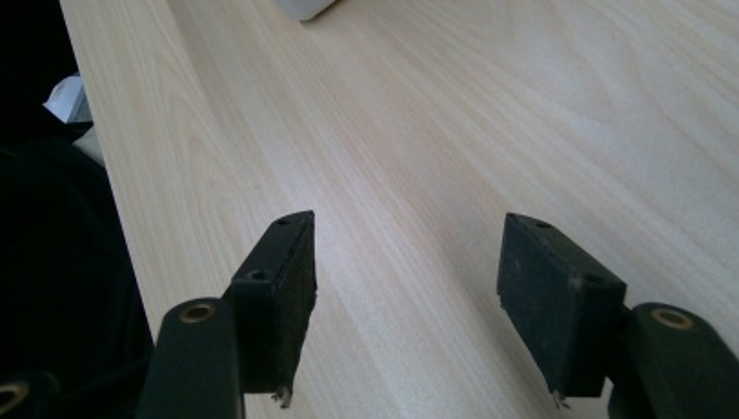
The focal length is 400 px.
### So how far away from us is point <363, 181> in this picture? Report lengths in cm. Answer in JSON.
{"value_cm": 18.7}

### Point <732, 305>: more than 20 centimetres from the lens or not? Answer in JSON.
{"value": false}

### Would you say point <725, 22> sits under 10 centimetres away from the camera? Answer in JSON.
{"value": false}

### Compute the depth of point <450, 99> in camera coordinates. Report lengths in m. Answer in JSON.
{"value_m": 0.180}

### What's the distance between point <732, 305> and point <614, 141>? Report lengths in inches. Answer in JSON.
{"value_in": 2.6}

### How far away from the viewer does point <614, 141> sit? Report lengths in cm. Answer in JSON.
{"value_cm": 14.9}

